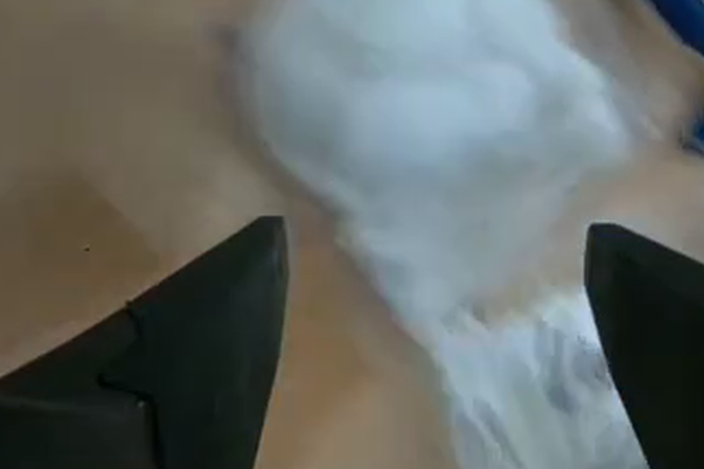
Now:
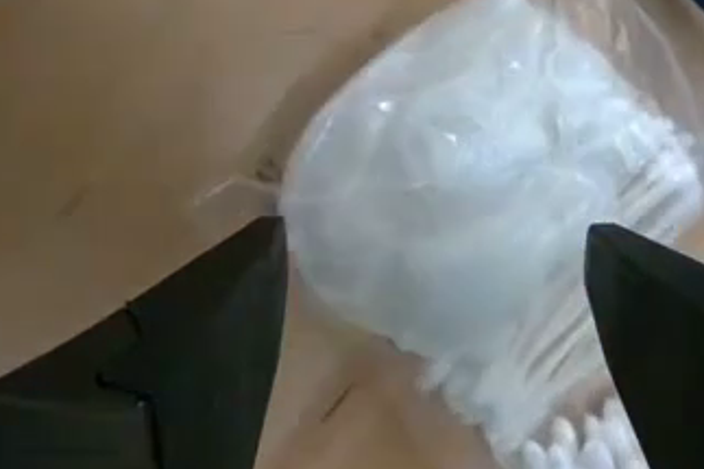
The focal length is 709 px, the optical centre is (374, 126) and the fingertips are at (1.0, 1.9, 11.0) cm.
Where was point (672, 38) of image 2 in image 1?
[607, 4]
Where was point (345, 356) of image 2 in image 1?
[271, 188]
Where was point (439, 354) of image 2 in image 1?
[361, 208]
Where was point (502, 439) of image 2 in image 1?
[414, 310]
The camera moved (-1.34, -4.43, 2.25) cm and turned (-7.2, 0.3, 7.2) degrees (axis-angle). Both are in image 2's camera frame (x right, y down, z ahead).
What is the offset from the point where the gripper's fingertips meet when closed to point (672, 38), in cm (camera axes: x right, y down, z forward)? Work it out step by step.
In image 1: (607, 4)
Lens distortion: small
With the camera's turn undone = (607, 4) rotated by (7.2, -0.3, -7.2) degrees = (587, -119)
Parallax in y = -119 - 38 = -157 px
Pixels from centre = -119 - 126 = -245 px
Depth = (focal length * move down - pixels from centre * move ahead) / parallax = (709 * (-4.43) - (-245) * 2.25) / (-157) = (-3140.87 - (-551.25)) / (-157) = -2589.62 / (-157) = 16.5 cm
Right of the camera = (x - centre x) * depth / focal length = (672 - 374) * 16.5 / 709 = 6.9 cm
Down from the camera = (y - centre y) * depth / focal length = (38 - 126) * 16.5 / 709 = -2.0 cm
Offset = (right, down, depth) - fingertips = (6.9, -2.0, 16.5) - (1.0, 1.9, 11.0) = (5.9, -3.9, 5.5) cm
Between the fingers? no
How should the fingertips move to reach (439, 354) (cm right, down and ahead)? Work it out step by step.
In image 1: (361, 208)
Lens distortion: small
With the camera's turn undone = (361, 208) rotated by (7.2, -0.3, -7.2) degrees = (362, 120)
Parallax in y = 120 - 354 = -234 px
Pixels from centre = 120 - 126 = -6 px
Depth = (focal length * move down - pixels from centre * move ahead) / parallax = (709 * (-4.43) - (-6) * 2.25) / (-234) = (-3140.87 - (-13.5)) / (-234) = -3127.37 / (-234) = 13.4 cm
Right of the camera = (x - centre x) * depth / focal length = (439 - 374) * 13.4 / 709 = 1.2 cm
Down from the camera = (y - centre y) * depth / focal length = (354 - 126) * 13.4 / 709 = 4.3 cm
Offset = (right, down, depth) - fingertips = (1.2, 4.3, 13.4) - (1.0, 1.9, 11.0) = (0.2, 2.4, 2.4) cm
Between the fingers? no
